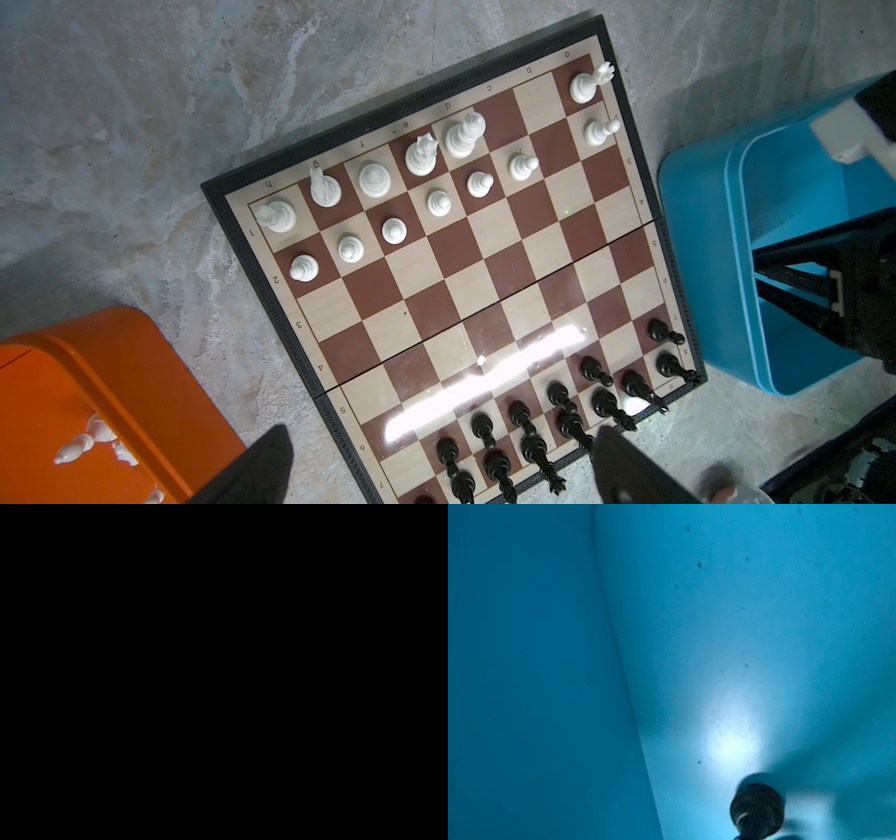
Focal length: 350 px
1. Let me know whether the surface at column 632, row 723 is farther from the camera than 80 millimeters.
Yes
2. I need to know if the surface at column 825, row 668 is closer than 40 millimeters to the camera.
No
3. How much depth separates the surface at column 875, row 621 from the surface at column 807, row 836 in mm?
Roughly 28 millimeters.
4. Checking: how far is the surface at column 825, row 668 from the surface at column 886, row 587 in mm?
approx 21 millimeters
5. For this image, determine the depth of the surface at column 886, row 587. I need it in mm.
Depth: 65 millimeters.
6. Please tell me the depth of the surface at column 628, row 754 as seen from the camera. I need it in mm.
The surface at column 628, row 754 sits about 102 millimeters away.
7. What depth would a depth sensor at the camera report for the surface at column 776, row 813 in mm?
Roughly 92 millimeters.
